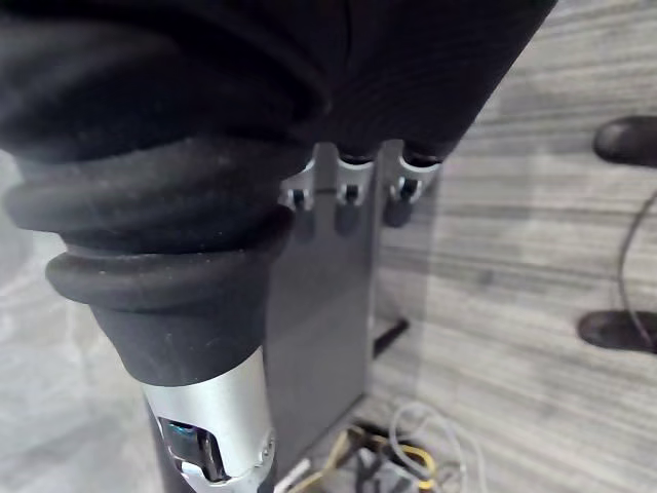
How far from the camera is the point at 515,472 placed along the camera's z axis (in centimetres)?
64.6

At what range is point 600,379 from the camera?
0.522 meters

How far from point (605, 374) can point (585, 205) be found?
0.967 ft

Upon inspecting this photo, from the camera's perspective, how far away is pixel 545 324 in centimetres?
55.6

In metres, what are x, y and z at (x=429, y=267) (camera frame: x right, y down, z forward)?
(0.240, 0.023, 0.665)

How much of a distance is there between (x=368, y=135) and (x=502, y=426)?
2.565 ft

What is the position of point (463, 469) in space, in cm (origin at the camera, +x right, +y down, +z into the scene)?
(34.3, 50.9, 71.8)

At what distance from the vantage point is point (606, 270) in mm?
487

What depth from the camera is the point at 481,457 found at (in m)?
0.684

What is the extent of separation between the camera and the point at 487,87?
0.241ft

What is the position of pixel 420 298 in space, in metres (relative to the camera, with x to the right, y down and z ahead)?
(0.228, 0.094, 0.692)

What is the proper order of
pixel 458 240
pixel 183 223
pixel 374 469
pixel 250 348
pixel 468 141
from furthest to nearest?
pixel 374 469
pixel 458 240
pixel 468 141
pixel 250 348
pixel 183 223

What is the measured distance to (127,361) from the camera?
68 mm

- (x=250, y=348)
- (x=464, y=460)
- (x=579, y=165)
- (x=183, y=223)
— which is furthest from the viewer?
(x=464, y=460)

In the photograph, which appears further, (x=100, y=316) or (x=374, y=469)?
(x=374, y=469)

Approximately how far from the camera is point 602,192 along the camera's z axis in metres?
0.472

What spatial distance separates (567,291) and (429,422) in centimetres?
44.2

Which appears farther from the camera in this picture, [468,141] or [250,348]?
[468,141]

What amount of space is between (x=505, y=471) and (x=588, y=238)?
0.531 m

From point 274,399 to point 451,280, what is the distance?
44.8cm

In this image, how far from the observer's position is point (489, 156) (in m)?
0.553

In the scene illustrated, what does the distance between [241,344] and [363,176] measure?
0.098 meters

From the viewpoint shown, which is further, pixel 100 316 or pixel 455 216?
pixel 455 216
